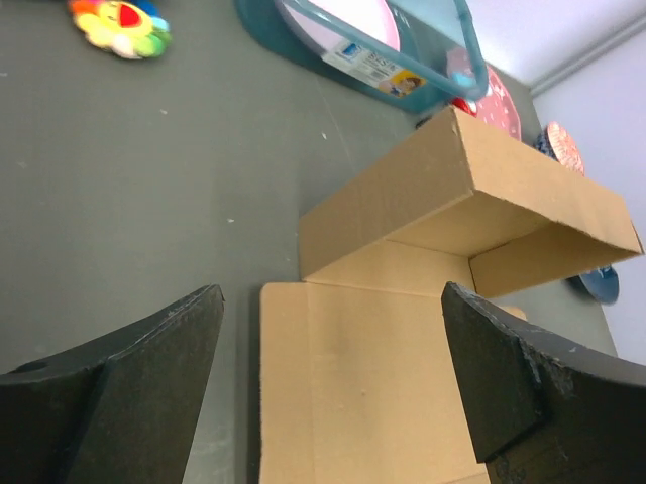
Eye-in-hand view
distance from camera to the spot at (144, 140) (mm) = 309
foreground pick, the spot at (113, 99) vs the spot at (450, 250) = spot at (113, 99)
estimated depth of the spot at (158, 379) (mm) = 97
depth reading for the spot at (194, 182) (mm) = 322
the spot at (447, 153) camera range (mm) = 233
